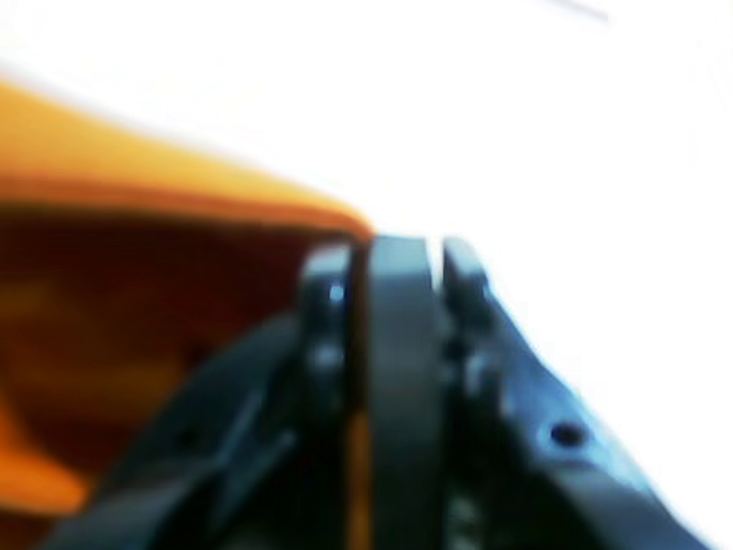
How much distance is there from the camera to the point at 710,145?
571 millimetres

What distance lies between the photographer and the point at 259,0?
1.381 feet

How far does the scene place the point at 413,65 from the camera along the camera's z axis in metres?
0.46

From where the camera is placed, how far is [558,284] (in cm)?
45.4

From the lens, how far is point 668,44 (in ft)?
1.93

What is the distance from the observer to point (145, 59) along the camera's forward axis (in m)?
0.38

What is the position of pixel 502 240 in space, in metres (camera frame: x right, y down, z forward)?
(0.067, -0.016, 0.445)

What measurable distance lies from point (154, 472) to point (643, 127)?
506 mm

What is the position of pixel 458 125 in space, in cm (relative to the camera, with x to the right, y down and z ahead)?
(4.6, -7.3, 45.9)

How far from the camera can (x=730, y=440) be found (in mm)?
477

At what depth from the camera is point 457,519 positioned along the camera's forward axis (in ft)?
0.32

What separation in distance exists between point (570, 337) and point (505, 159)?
97 mm

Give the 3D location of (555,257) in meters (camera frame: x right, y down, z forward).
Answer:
(0.096, -0.008, 0.460)

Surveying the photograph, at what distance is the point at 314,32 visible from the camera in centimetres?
43.2
